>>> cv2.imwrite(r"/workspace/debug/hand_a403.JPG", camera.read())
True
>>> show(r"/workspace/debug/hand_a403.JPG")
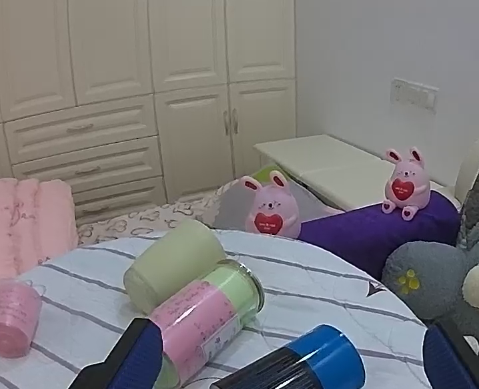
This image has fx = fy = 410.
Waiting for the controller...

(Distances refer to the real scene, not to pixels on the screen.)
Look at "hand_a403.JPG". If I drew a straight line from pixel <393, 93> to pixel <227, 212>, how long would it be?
0.79 metres
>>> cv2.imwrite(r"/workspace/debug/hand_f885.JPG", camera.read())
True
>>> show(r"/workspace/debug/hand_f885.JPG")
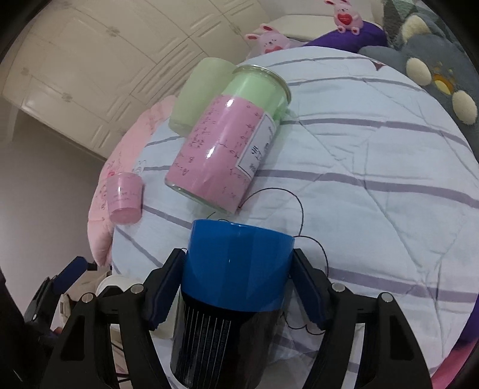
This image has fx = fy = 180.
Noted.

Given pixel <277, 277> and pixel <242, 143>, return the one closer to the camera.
Pixel <277, 277>
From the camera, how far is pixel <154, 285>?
0.08 metres
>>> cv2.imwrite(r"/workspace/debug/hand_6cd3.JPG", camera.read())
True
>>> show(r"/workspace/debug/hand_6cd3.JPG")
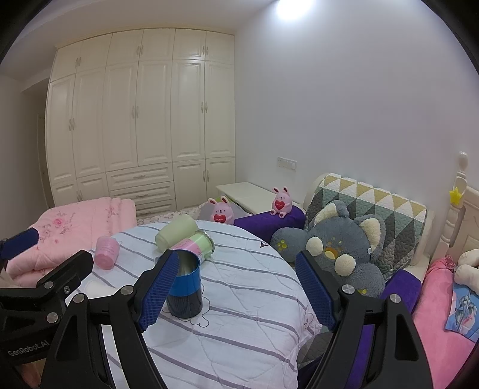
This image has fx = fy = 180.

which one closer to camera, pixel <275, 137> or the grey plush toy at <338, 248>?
The grey plush toy at <338, 248>
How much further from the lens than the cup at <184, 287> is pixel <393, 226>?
0.35 metres
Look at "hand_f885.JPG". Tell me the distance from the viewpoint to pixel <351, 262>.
0.10 metres
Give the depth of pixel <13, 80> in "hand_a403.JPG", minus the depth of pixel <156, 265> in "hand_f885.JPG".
1.53 metres
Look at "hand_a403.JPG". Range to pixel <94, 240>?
1.52 metres
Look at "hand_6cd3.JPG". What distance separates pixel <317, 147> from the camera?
1.16 metres
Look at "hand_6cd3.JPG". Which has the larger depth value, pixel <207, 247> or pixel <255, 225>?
Pixel <255, 225>
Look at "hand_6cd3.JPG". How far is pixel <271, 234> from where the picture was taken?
0.93 metres
